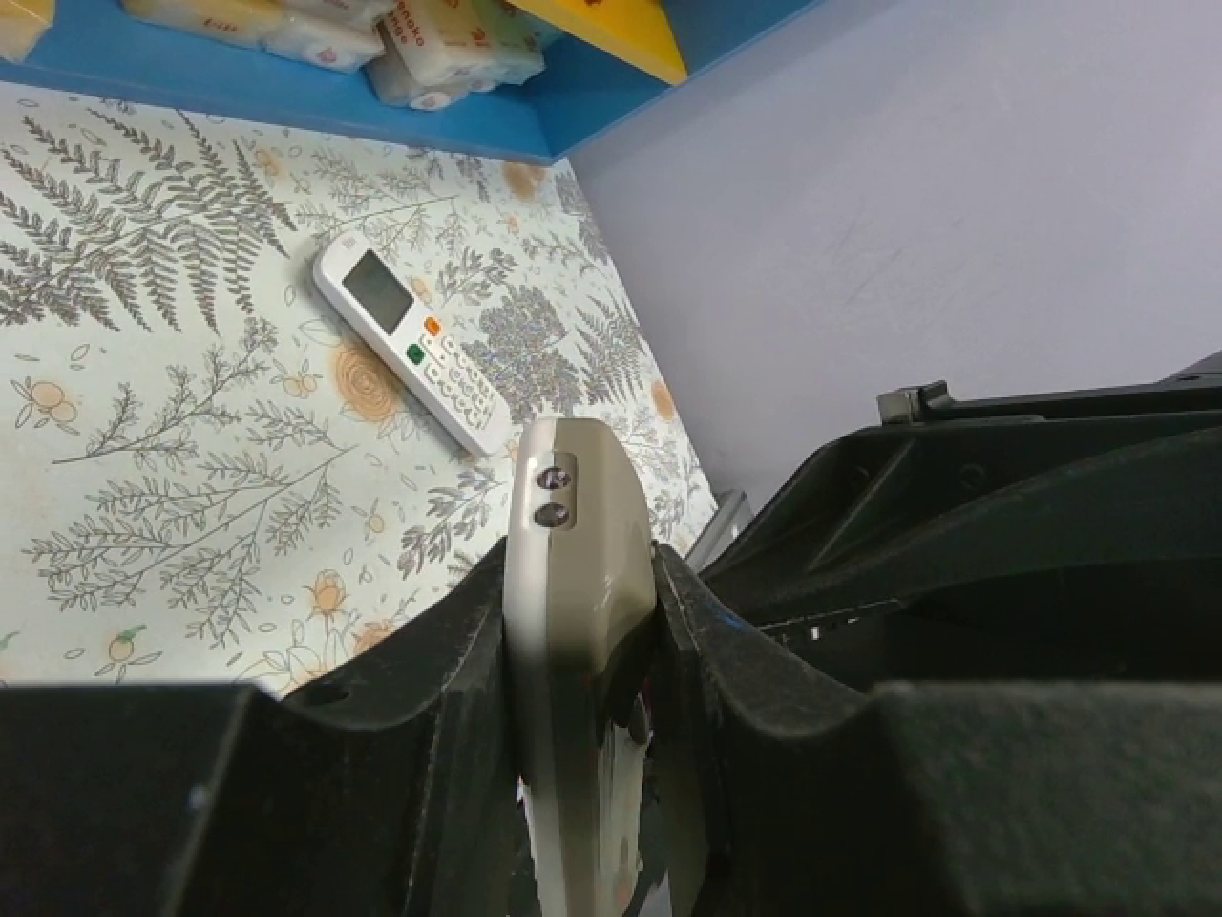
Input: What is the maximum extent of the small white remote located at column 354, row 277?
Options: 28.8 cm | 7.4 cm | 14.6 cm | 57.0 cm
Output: 14.6 cm
